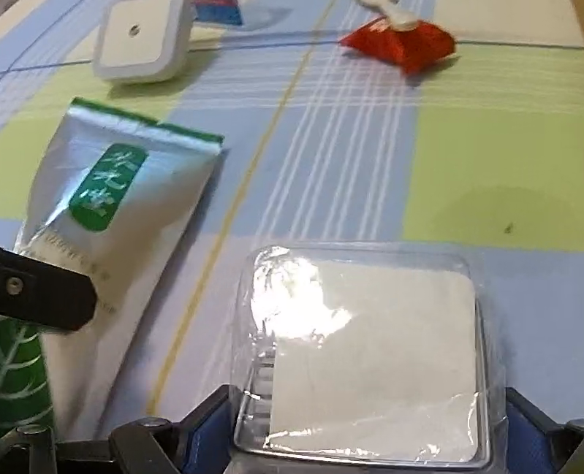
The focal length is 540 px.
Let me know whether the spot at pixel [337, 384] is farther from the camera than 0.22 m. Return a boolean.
false
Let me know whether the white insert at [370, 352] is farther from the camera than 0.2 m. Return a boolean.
false
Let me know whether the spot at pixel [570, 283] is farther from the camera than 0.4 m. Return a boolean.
false
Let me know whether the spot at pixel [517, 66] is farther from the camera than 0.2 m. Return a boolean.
true
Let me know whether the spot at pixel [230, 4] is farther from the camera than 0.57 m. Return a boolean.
false
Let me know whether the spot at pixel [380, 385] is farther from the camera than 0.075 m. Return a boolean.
true
